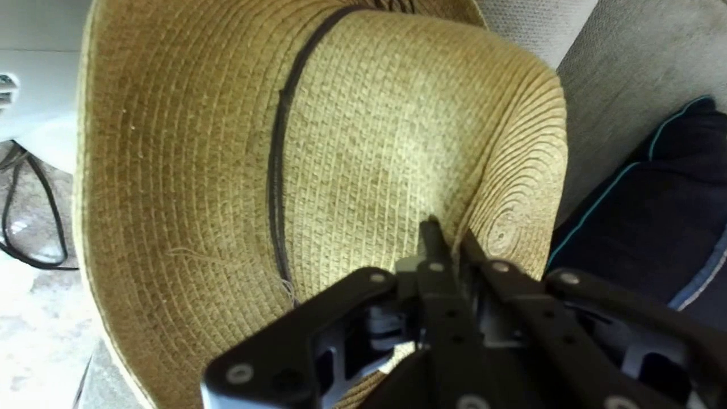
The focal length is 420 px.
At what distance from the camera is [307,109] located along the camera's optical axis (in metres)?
0.179

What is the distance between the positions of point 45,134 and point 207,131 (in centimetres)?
30.4

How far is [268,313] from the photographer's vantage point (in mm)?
202

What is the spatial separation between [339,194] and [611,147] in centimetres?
53.5

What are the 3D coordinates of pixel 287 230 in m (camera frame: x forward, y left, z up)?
(0.196, 0.037, -0.011)

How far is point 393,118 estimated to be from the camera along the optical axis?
16.7 cm

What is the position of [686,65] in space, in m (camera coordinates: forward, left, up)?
(0.544, -0.417, 0.184)

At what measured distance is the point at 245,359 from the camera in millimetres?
88

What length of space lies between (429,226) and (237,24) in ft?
0.382

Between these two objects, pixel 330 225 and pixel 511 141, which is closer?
pixel 511 141

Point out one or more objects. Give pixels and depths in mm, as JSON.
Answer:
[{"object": "hat", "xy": [352, 141], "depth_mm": 174}]

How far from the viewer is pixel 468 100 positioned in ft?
0.507

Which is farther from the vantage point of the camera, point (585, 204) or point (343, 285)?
point (585, 204)

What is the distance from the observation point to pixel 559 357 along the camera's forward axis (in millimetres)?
82

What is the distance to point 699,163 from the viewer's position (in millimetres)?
509

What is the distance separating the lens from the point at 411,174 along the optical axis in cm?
16.6

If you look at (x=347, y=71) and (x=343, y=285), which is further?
(x=347, y=71)

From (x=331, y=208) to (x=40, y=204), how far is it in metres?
0.430
